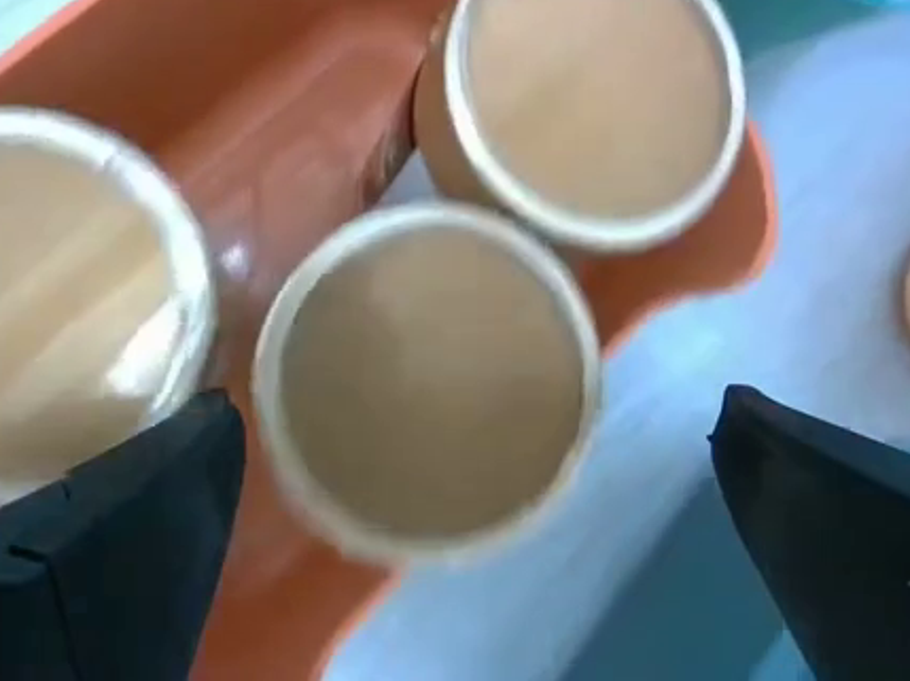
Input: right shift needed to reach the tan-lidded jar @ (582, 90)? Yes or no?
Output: yes
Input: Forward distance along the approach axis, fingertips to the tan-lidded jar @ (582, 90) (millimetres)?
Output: 28 mm
